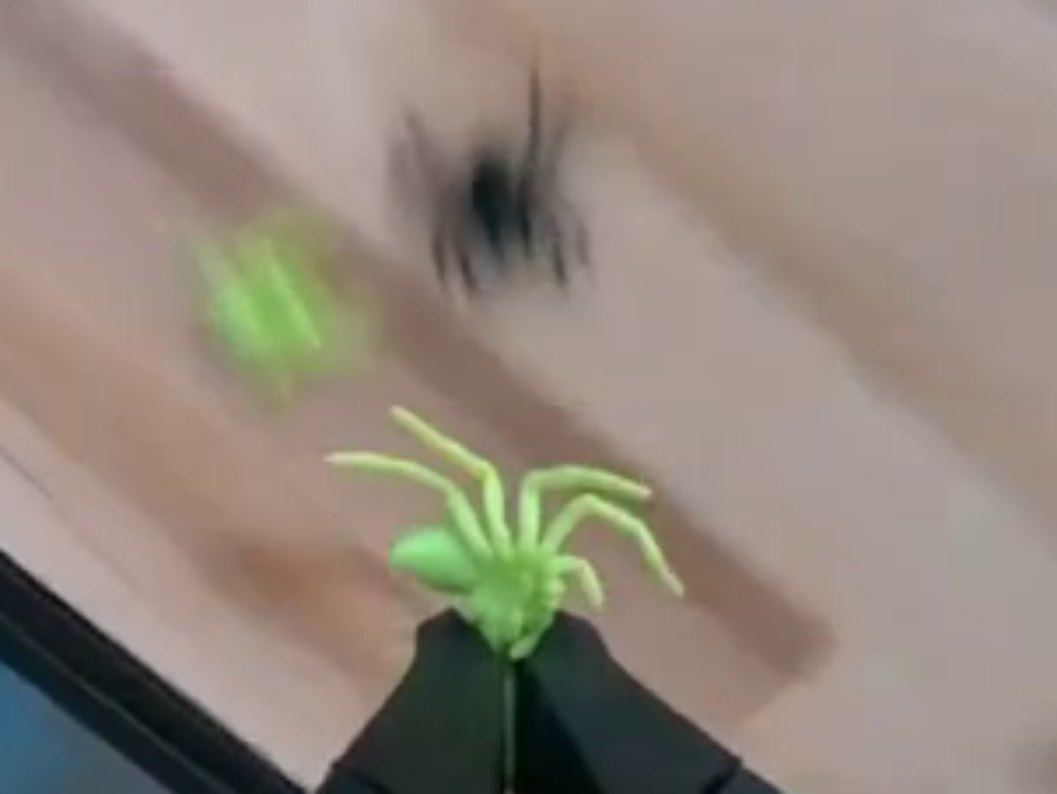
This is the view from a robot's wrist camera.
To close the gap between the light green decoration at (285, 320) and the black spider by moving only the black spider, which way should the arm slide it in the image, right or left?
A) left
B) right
A)
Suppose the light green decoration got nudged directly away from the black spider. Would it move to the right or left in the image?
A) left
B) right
A)
